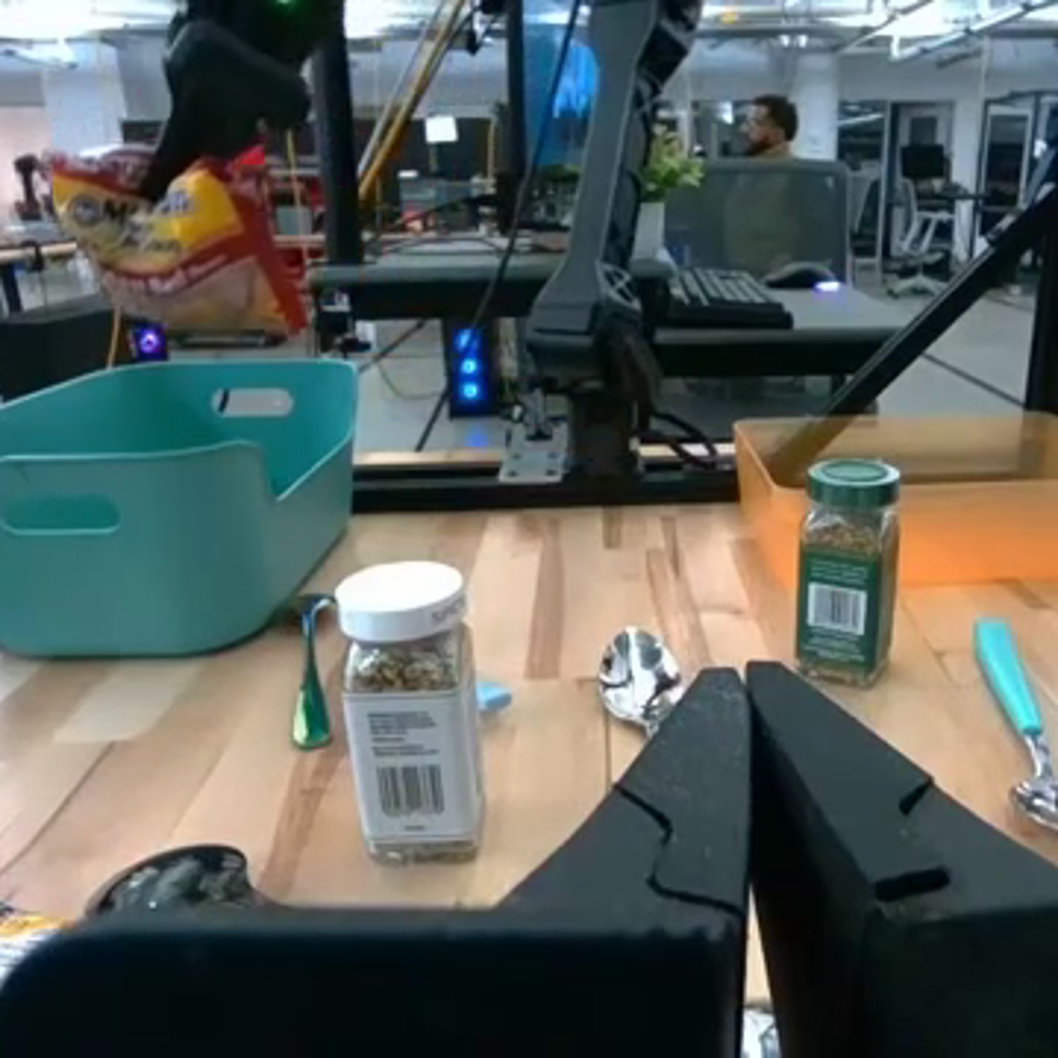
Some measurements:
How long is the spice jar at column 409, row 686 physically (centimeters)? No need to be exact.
11cm.
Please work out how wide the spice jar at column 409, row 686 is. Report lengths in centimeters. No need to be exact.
5cm.
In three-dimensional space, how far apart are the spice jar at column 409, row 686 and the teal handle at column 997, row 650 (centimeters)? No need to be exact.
30cm.
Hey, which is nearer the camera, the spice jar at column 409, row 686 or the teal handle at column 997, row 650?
The spice jar.
